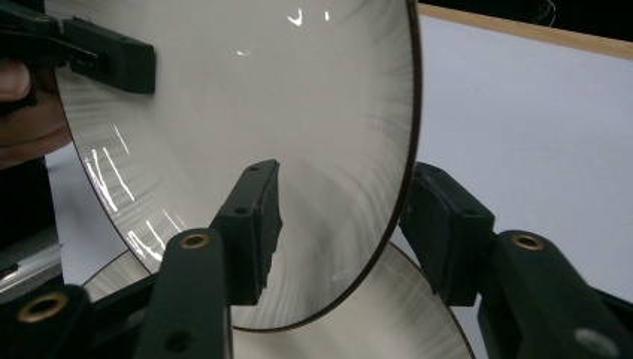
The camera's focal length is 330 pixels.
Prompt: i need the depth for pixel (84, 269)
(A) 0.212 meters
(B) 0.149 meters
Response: A

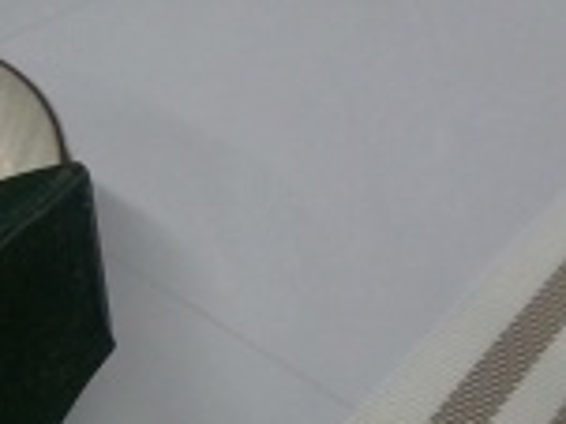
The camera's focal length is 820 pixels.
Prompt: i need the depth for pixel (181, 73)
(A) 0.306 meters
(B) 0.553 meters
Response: A

